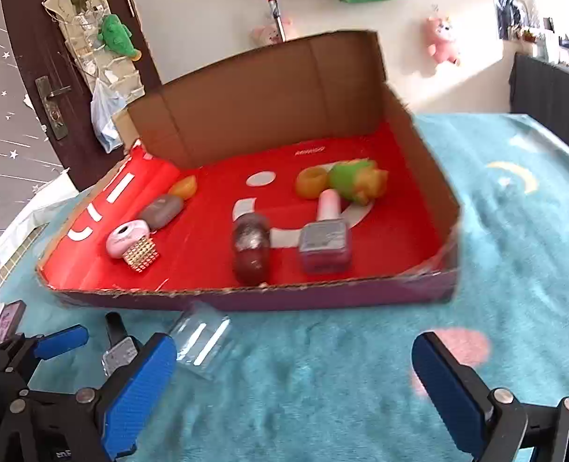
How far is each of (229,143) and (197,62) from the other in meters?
1.203

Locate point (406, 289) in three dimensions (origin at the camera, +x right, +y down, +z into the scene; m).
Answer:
(0.064, 0.030, 0.139)

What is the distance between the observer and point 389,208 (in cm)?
22.2

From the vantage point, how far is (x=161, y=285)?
22.5cm

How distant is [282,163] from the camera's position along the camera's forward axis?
0.346 m

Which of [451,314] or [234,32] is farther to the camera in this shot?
[234,32]

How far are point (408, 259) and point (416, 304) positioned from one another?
0.102 ft

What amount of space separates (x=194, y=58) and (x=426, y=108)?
119.6 cm

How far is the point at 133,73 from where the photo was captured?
1062mm

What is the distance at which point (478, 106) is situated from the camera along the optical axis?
1130mm

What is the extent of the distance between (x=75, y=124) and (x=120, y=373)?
1.140 m

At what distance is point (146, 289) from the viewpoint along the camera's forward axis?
0.757 feet

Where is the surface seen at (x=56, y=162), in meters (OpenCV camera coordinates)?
(-0.737, -0.240, 0.696)

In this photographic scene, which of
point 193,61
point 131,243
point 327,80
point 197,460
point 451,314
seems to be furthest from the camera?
point 193,61

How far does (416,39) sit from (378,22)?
0.635 feet

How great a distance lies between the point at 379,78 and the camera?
0.290 meters

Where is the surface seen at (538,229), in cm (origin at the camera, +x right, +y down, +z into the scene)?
(20.6, -0.7, 16.6)

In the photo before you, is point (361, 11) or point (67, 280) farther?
point (361, 11)

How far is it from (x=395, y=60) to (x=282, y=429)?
4.699 feet

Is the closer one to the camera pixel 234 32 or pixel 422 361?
pixel 422 361

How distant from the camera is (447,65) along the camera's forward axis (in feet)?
3.435

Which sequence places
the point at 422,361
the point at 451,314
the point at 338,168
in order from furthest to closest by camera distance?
the point at 338,168 > the point at 451,314 > the point at 422,361

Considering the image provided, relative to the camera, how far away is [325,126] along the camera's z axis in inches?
13.75
